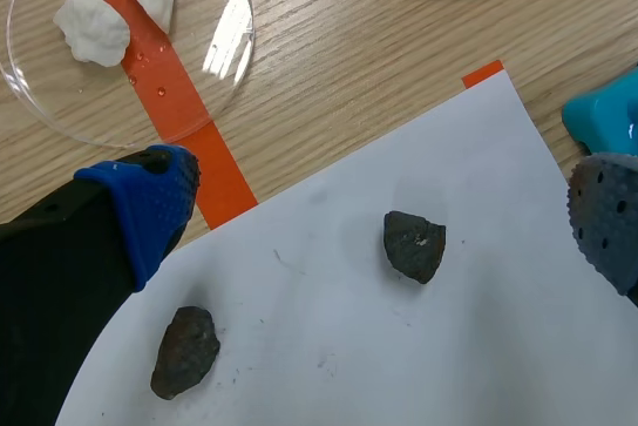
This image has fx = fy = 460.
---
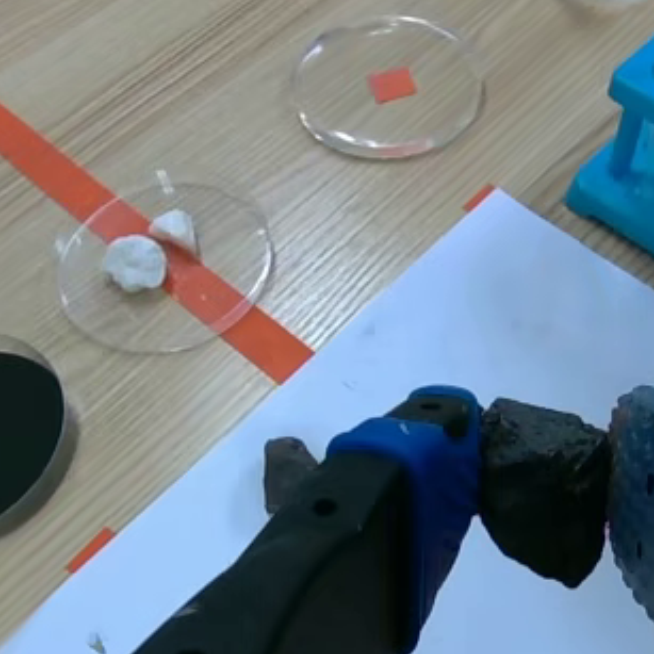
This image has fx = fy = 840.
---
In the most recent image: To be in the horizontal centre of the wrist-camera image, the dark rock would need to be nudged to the left.
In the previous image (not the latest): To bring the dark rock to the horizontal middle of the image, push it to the right.
